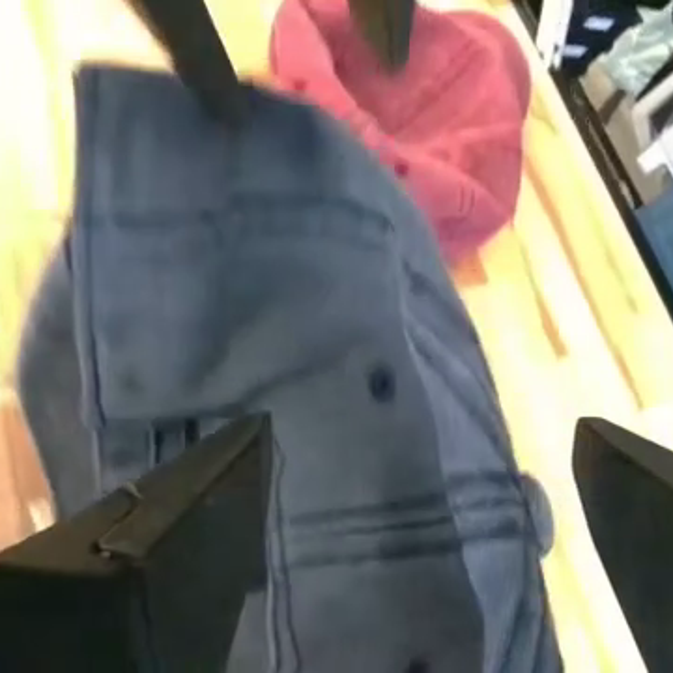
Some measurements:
[INFO] approach-axis distance from the gripper tips to the fabric near 436,114 (cm): 33.9
[INFO] Wrist image vertical direction from the tool axis for the fabric near 436,114: up
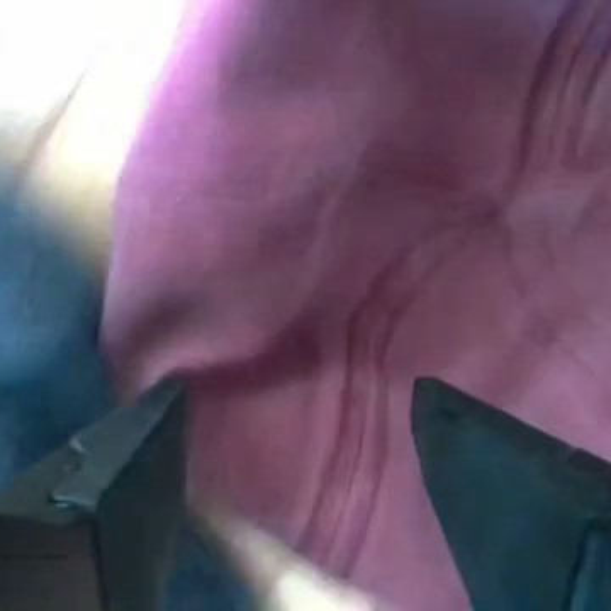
[INFO] approach-axis distance from the gripper tips to the fabric near 459,192 (cm): 3.4
[INFO] Wrist image vertical direction from the tool axis for the fabric near 459,192: up
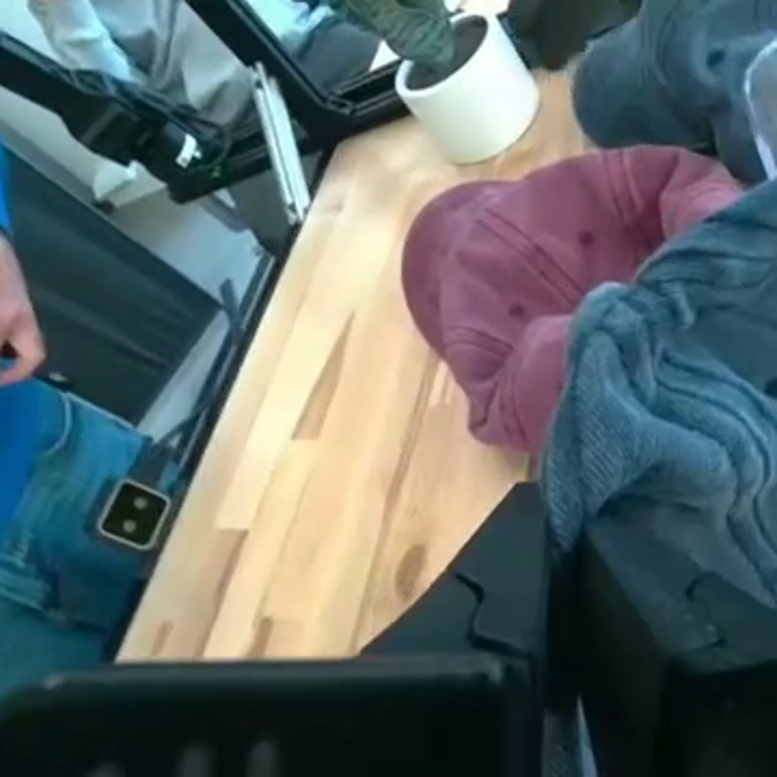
[INFO] approach-axis distance from the gripper tips to the fabric near 516,244 (cm): 33.0
